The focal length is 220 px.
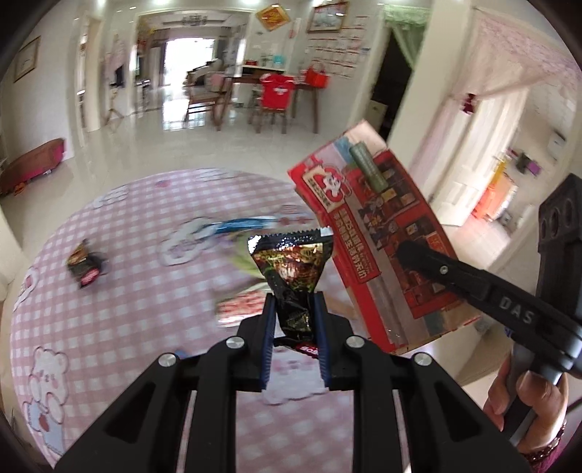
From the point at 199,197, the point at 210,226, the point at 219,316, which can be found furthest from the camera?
the point at 199,197

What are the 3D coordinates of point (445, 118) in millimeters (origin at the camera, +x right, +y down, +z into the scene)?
(1025, -842, 1077)

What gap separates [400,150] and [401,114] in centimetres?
30.0

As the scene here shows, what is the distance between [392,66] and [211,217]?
2.759m

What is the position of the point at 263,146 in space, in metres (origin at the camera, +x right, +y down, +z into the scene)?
(-0.323, -1.040, 2.242)

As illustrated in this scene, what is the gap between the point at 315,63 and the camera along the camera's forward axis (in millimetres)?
2539

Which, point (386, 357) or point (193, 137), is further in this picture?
point (193, 137)

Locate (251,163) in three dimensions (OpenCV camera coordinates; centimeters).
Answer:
(-37.4, -70.5, 188.5)

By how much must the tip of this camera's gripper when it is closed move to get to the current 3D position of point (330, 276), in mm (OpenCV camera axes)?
(45, 6, 137)

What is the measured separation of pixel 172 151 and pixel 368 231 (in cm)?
228.5

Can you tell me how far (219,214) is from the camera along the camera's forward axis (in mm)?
291

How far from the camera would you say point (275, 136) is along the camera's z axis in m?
2.529

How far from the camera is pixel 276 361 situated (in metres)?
0.173

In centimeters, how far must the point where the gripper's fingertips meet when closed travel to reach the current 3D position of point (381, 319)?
7.6

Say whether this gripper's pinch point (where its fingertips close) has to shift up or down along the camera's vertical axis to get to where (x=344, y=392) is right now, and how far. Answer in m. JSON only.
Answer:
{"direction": "down", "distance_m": 0.096}

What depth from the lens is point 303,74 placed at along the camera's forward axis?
8.234ft

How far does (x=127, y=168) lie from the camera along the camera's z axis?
154.2 cm

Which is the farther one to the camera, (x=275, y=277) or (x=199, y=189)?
(x=199, y=189)

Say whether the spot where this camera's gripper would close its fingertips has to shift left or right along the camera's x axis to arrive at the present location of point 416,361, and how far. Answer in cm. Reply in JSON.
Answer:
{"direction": "right", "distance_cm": 4.3}

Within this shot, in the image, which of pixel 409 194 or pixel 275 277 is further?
pixel 409 194

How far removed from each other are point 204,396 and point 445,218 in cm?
238.5

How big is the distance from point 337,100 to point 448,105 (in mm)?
1710

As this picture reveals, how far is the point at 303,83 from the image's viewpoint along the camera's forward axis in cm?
248.7

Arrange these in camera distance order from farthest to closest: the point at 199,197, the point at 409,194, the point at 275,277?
the point at 199,197 → the point at 409,194 → the point at 275,277

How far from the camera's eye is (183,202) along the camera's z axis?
29.5 cm

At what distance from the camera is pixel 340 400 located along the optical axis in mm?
155

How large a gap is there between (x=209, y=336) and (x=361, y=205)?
0.170m
